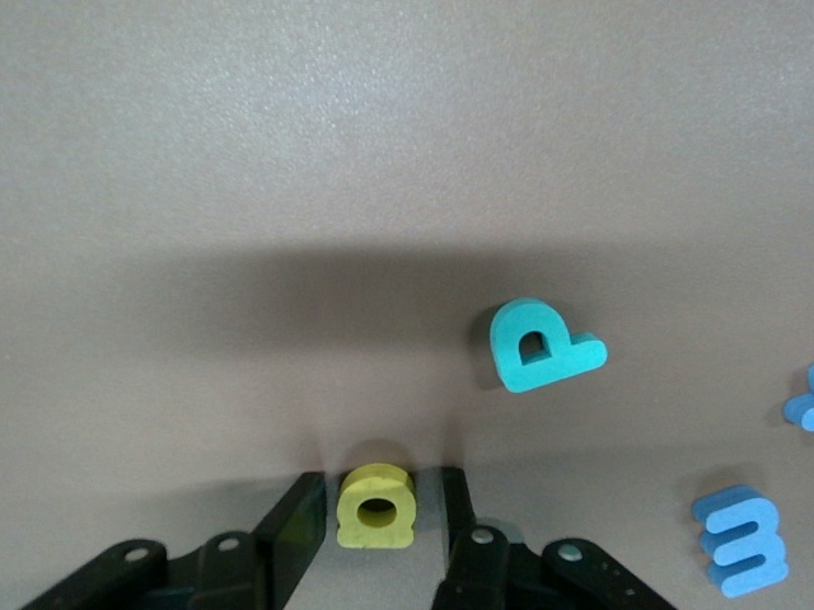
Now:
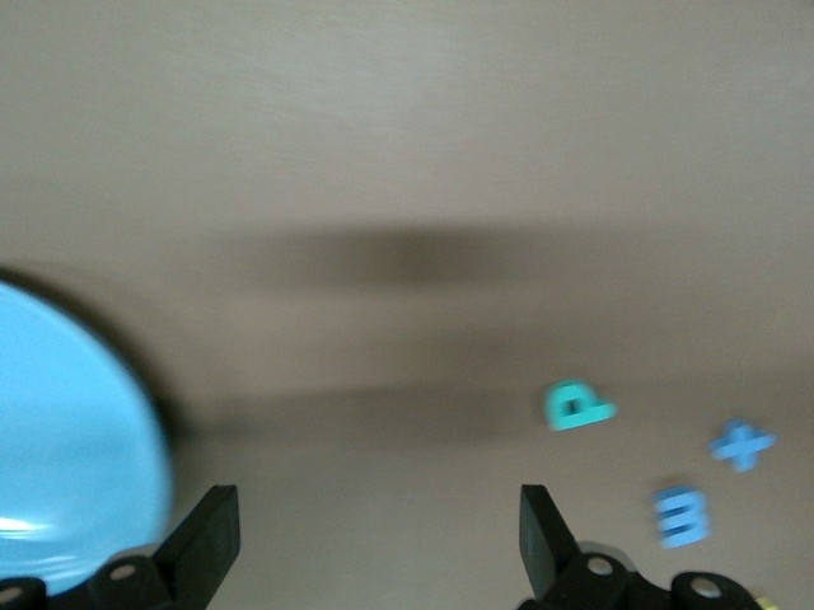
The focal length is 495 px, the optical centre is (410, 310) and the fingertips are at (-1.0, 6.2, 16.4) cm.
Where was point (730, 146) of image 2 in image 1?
out of view
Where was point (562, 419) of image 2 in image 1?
[517, 370]
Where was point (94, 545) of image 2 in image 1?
out of view
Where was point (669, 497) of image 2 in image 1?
[723, 508]
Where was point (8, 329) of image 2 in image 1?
out of view
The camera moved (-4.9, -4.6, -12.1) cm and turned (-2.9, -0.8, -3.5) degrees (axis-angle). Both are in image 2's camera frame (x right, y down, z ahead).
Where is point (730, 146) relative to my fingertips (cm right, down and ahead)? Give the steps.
In image 1: out of view, so can't triangulate
Depth ≈ 22.9 cm
Right of the camera ≈ 15.0 cm
Down from the camera ≈ -7.7 cm
Offset = (right, down, depth) − fingertips = (15.0, -7.7, 22.9) − (-1.0, 6.2, 16.4) = (16.0, -13.9, 6.5) cm
Is that point where the fingertips would close? no
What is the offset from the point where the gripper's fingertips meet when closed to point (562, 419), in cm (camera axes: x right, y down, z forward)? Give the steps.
In image 1: (517, 370)
Lens distortion: small
Corrected for the turn = (517, 370) rotated by (2.9, 0.8, 3.5) degrees = (521, 351)
Shift in y = 351 − 419 = -68 px
Pixels from centre = 351 − 310 = 41 px
Depth = (focal length × move down − pixels from centre × move ahead) / shift = (495 × (-4.6) − 41 × (-12.1)) / (-68) = (-2277 − (-496.1)) / (-68) = -1780.9 / (-68) = 26.2 cm
Right of the camera = (x − centre x) × depth / focal length = (562 − 410) × 26.2 / 495 = 8.0 cm
Down from the camera = (y − centre y) × depth / focal length = (419 − 310) × 26.2 / 495 = 5.8 cm
Offset = (right, down, depth) − fingertips = (8.0, 5.8, 26.2) − (-1.0, 6.2, 16.4) = (9.0, -0.4, 9.8) cm
Is that point where the fingertips would close? no
